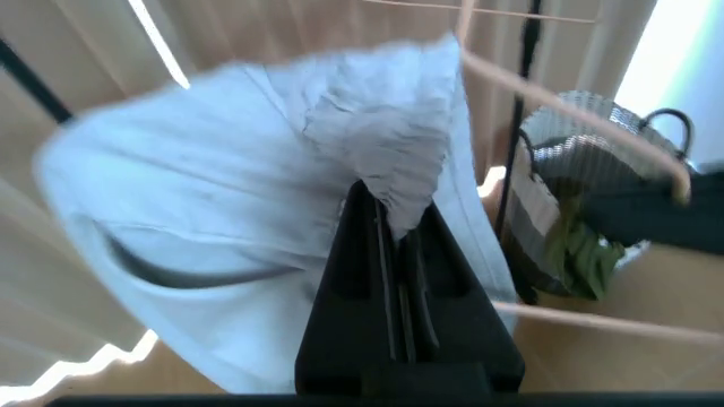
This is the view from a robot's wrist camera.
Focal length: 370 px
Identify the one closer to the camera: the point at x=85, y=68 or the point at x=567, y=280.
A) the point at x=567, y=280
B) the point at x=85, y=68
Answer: B)
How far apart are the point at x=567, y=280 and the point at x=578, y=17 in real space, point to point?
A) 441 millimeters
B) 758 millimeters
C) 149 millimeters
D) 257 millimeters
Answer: B)
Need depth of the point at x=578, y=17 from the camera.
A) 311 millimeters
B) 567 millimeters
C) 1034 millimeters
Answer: C)
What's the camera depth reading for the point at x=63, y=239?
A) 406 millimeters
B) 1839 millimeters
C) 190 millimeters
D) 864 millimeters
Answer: D)
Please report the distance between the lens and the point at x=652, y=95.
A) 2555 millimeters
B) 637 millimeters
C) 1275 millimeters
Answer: C)
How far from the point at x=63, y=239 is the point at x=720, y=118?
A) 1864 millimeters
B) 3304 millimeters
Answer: A)
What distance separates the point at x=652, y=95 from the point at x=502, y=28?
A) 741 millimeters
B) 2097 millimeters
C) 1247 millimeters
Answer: A)
